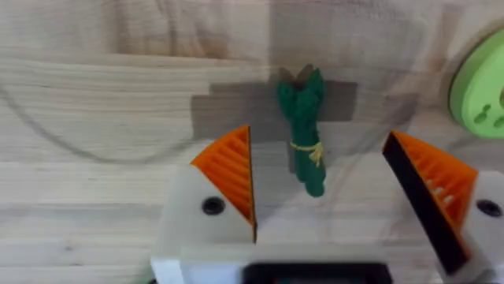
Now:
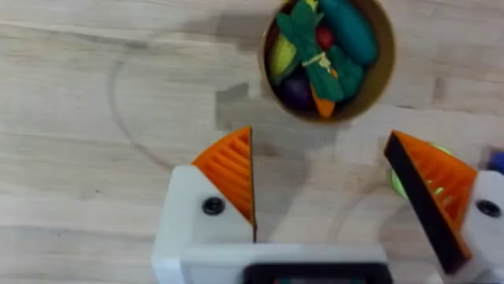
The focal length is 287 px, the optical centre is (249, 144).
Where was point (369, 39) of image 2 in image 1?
out of view
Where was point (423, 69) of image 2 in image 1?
out of view
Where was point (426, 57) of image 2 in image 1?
out of view
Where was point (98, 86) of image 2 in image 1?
out of view
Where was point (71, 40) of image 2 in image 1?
out of view
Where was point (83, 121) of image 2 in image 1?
out of view
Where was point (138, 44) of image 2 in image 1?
out of view
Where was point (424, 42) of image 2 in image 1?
out of view
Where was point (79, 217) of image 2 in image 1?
out of view
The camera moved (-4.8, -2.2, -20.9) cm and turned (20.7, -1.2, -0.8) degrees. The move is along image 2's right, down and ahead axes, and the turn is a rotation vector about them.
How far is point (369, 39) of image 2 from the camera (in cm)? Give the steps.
In image 1: out of view, so can't triangulate
Estimated depth ≈ 32.6 cm
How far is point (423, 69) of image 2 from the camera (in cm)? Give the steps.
In image 1: out of view, so can't triangulate
Estimated depth ≈ 41.1 cm
